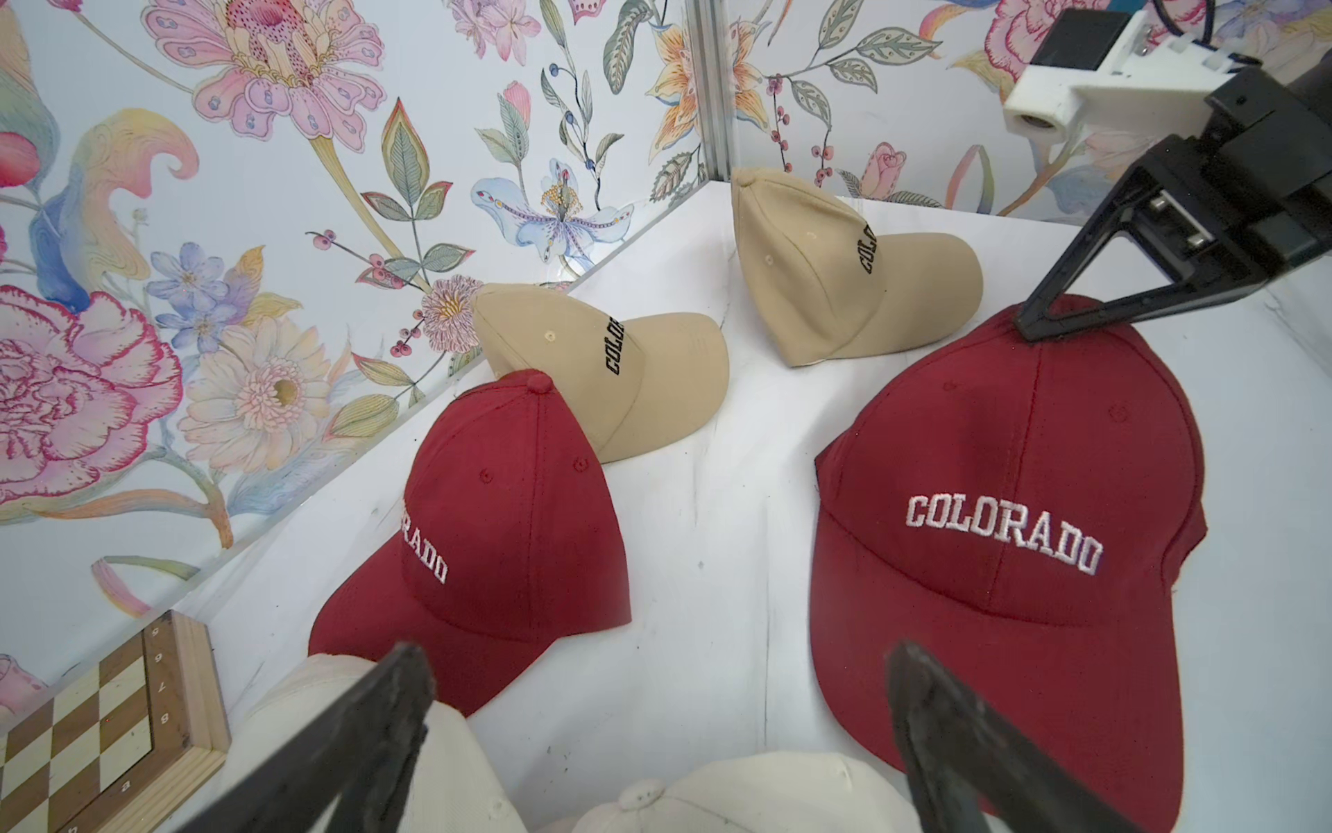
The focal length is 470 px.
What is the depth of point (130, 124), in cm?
31.9
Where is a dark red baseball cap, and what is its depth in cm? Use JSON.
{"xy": [497, 574], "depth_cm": 26.0}
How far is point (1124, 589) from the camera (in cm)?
20.5
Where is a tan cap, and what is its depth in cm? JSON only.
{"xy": [853, 293], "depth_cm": 39.8}
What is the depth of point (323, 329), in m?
0.440
